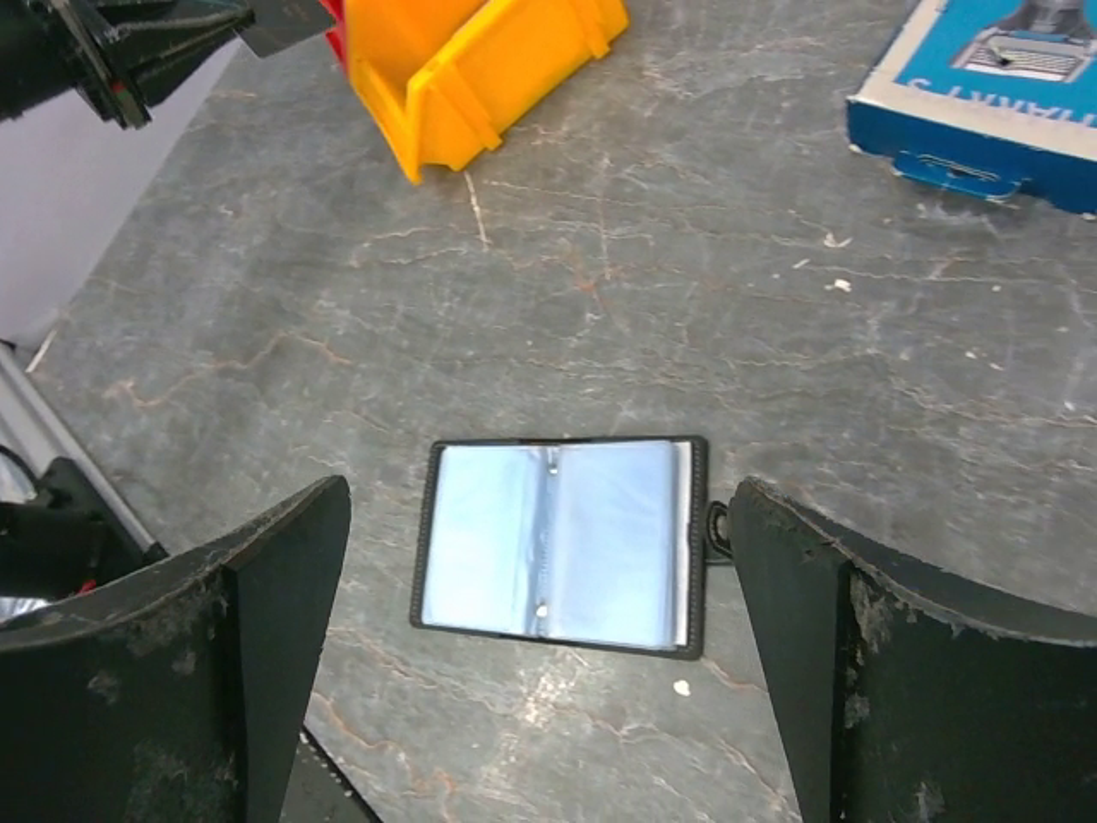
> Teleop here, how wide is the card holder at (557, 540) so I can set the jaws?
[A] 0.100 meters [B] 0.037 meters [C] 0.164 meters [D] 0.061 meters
A
